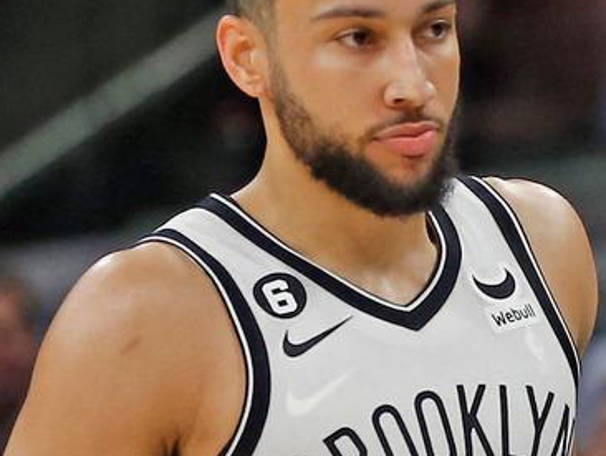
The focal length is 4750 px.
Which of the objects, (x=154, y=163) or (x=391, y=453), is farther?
(x=154, y=163)

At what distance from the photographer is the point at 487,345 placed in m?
6.38

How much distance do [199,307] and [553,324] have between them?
2.26 ft

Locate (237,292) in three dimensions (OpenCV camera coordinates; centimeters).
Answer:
(-9, 8, 618)

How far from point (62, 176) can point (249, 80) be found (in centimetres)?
1115

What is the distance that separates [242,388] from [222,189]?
33.0 feet

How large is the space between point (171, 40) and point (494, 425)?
36.8ft

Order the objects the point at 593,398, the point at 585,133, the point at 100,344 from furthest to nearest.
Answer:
the point at 585,133 > the point at 593,398 > the point at 100,344

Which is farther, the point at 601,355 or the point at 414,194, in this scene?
the point at 601,355

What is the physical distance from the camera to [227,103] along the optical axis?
16689 millimetres

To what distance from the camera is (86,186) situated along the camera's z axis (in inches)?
678

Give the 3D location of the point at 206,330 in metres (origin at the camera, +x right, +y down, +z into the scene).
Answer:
(-0.12, 0.13, 6.07)

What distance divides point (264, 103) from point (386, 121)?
1.08ft

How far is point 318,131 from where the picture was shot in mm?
6193

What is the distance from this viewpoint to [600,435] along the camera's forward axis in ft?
38.8

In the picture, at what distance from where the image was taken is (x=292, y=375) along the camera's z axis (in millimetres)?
6077

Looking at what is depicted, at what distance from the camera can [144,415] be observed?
5978 mm

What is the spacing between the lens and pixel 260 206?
21.2 feet

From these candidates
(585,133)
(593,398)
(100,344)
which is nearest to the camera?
(100,344)

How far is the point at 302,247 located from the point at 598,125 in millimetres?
8788

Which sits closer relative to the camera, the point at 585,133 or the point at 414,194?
the point at 414,194

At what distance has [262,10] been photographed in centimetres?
627

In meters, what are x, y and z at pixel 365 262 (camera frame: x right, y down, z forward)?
(0.08, 0.05, 6.44)
